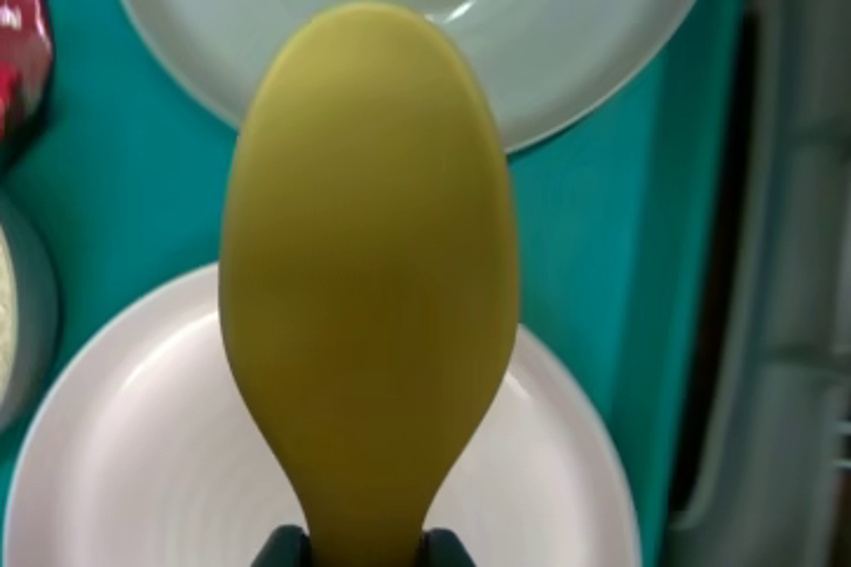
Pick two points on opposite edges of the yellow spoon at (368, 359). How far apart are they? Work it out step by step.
Real size ≈ 3.5 cm
Edges: (230, 359), (507, 359)
Apparent size = 507 - 230 = 277 px
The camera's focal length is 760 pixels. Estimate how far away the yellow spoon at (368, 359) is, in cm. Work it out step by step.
Depth = focal length × real size / apparent size = 760 × 3.5 / 277 = 9.6 cm
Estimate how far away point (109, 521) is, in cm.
24.1
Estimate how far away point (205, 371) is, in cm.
23.9
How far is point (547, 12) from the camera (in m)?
0.24
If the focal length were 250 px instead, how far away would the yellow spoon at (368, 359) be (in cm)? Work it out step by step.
Depth = focal length × real size / apparent size = 250 × 3.5 / 277 = 3.2 cm
